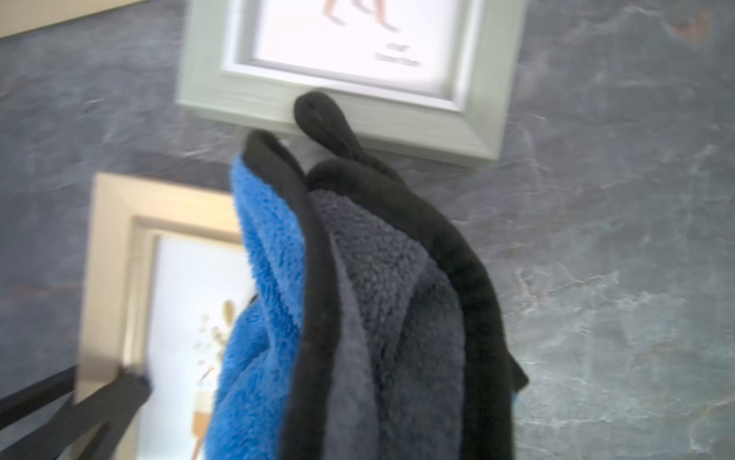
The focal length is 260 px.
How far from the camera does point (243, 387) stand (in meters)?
0.068

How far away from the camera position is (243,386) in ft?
0.222

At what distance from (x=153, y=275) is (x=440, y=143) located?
6.29 inches

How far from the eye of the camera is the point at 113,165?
0.144 metres

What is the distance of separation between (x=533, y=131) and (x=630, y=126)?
0.158 feet

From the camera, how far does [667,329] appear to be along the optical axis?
13.5cm

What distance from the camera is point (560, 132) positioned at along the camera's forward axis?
5.20 inches

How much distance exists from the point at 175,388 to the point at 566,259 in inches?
8.66

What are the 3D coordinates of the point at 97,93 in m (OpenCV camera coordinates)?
(-0.149, -0.068, 0.142)

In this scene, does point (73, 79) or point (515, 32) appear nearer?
point (515, 32)

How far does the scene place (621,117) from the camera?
0.130 meters

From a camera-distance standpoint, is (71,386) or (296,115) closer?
(296,115)

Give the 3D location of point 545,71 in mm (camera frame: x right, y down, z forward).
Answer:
(91, -73, 131)

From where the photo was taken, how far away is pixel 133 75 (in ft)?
0.461

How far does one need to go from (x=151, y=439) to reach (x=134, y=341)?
5.5 centimetres

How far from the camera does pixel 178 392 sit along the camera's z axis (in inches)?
5.55
